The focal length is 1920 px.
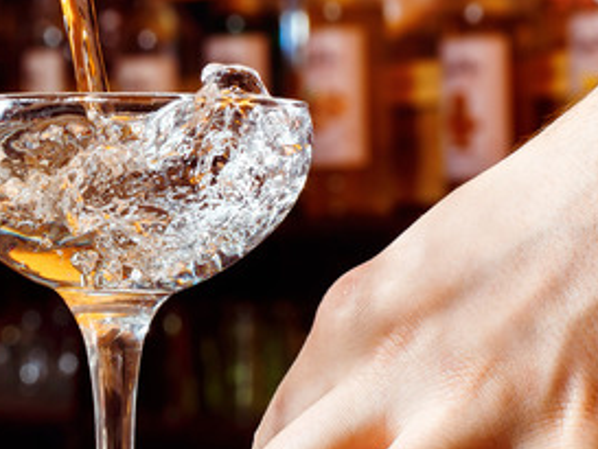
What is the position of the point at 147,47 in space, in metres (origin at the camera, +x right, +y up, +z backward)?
(-0.24, 0.29, -3.09)

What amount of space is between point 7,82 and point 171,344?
21.5 inches

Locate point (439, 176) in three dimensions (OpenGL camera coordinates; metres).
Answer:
(0.20, 0.07, -2.73)

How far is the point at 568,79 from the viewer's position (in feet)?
8.65

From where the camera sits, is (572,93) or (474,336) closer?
(474,336)

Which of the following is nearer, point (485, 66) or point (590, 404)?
point (590, 404)

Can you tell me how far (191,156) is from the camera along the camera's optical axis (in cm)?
84

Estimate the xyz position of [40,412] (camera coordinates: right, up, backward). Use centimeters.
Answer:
(-42, -31, -312)

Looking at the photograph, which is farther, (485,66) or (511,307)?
(485,66)

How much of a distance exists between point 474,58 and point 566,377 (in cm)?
197

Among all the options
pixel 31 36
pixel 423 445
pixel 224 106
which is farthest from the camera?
pixel 31 36

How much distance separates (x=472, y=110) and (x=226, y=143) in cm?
184

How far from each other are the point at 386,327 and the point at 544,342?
0.20 ft

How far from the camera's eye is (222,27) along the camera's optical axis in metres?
3.07

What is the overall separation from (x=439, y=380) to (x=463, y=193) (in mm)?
99

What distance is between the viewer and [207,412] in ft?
9.94

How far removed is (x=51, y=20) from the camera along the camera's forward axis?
3198 mm

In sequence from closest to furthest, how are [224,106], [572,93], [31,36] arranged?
[224,106] → [572,93] → [31,36]

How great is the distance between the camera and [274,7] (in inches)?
118

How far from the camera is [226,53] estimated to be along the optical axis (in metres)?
2.88

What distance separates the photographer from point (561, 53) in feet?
8.84

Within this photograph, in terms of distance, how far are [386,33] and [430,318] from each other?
2158mm

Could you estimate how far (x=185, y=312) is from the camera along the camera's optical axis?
3079mm
